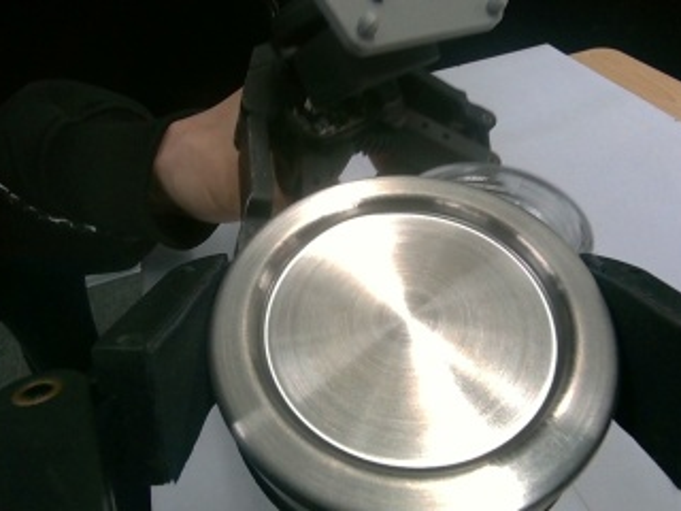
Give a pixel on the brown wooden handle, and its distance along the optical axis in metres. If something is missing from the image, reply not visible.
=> not visible
